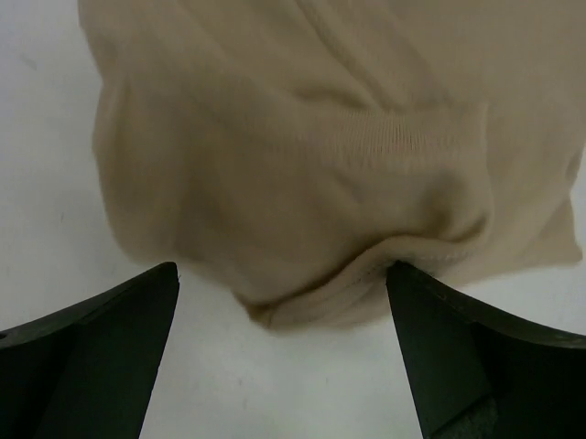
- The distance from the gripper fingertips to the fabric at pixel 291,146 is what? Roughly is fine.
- Approx. 5 cm
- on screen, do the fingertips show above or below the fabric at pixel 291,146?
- Below
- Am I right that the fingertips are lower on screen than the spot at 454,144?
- Yes
